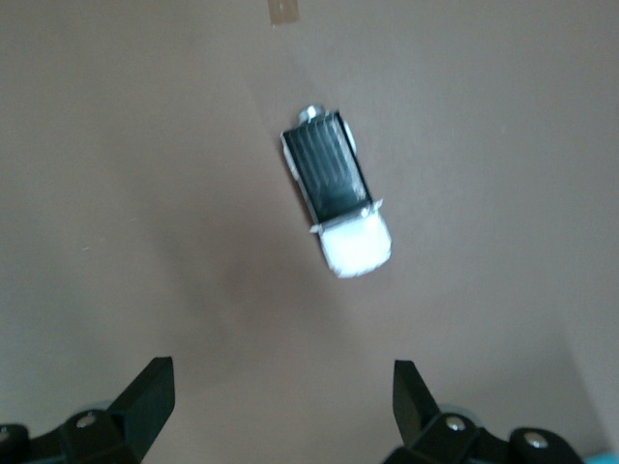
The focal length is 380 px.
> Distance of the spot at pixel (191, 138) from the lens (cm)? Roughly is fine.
31 cm
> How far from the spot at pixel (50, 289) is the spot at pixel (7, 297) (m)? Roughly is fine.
0.04 m
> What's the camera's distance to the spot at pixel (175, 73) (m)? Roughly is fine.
0.30 m
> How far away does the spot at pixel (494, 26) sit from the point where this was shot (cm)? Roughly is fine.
29 cm
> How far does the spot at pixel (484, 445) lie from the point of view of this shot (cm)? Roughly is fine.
10 cm
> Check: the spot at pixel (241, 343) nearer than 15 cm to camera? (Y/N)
N
